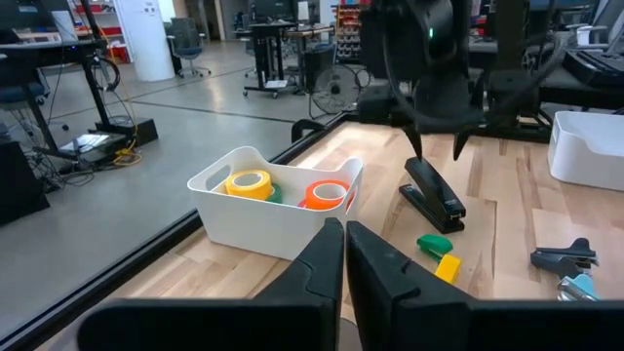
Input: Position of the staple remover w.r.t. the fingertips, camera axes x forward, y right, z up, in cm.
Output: (22.1, 25.5, -6.4)
